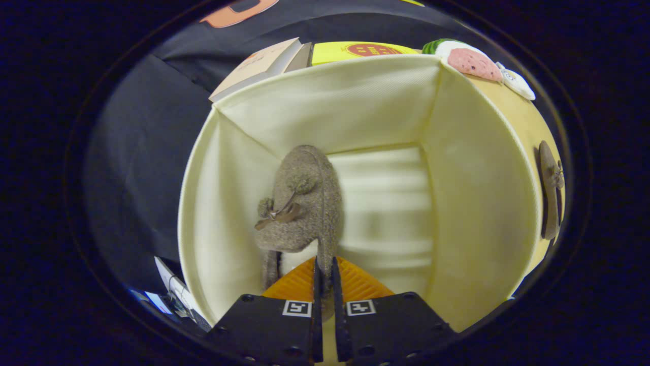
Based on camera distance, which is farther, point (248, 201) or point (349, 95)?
point (248, 201)

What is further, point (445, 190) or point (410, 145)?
point (410, 145)

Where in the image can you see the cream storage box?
(477,203)

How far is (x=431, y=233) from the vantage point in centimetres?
16.2

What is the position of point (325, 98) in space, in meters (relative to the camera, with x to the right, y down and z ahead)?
(-0.003, -0.079, 0.112)

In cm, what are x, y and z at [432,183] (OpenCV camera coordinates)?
(12.7, -0.2, 17.4)

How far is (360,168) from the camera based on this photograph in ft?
0.691

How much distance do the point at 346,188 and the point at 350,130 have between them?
3.27 inches

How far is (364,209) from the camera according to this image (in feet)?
0.639

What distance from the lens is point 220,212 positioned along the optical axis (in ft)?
0.370

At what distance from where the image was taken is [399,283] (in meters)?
0.152

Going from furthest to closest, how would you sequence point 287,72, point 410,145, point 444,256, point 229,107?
point 410,145
point 444,256
point 229,107
point 287,72

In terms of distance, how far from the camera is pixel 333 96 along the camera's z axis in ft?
0.365

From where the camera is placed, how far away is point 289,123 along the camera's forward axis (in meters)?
0.141

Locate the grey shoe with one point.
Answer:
[299, 203]

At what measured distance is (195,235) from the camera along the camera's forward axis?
84 millimetres

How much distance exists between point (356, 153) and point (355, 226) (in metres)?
0.110

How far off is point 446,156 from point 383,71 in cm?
10.7

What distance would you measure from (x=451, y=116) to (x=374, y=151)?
12.1 centimetres
